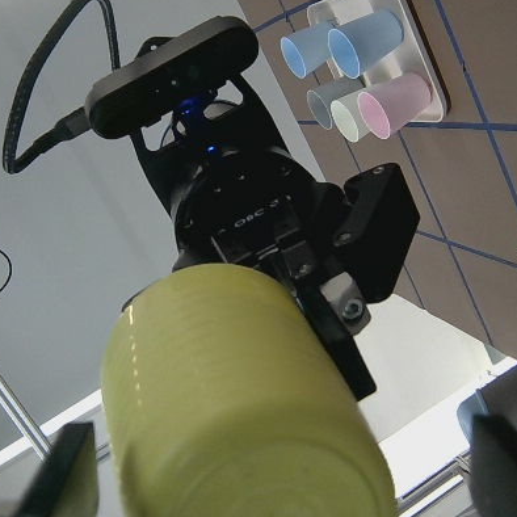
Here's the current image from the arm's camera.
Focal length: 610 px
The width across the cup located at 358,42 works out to 6 centimetres.
